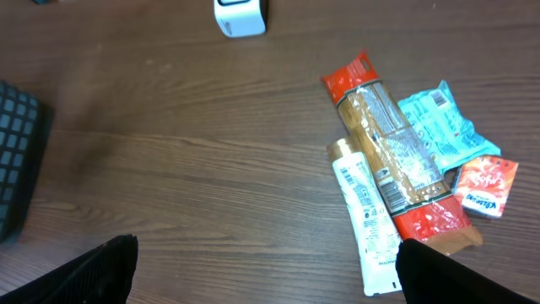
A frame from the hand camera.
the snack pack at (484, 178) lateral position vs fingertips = right by 0.271 m
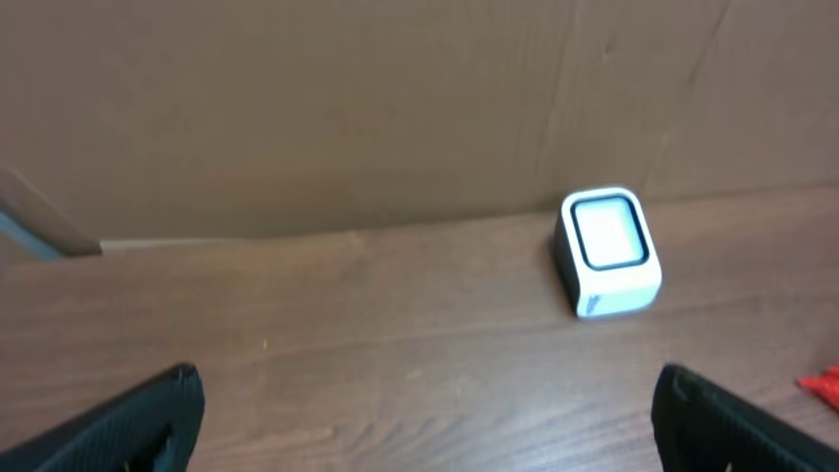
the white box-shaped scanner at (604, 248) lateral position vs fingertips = right by 0.199 m
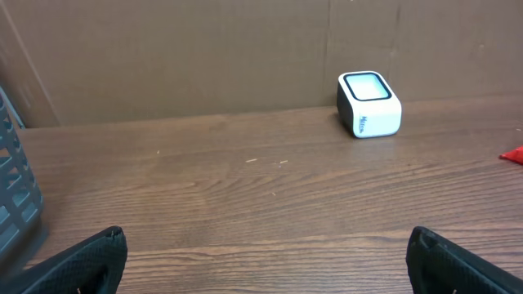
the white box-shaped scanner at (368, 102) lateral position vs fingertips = right by 0.186 m
